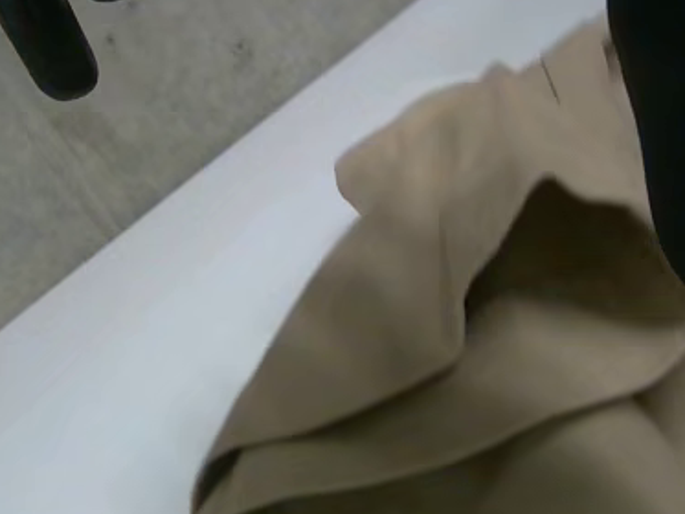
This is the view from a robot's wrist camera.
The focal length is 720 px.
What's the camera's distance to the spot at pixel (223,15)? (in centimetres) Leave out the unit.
71
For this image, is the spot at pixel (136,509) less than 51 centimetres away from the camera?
Yep
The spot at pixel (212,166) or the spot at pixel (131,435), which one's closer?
spot at pixel (131,435)
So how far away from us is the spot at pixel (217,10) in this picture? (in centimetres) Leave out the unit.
70
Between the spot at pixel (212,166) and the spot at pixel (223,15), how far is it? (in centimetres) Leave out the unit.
15
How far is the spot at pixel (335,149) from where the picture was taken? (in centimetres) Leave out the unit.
58
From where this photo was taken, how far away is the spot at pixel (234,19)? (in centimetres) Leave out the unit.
72
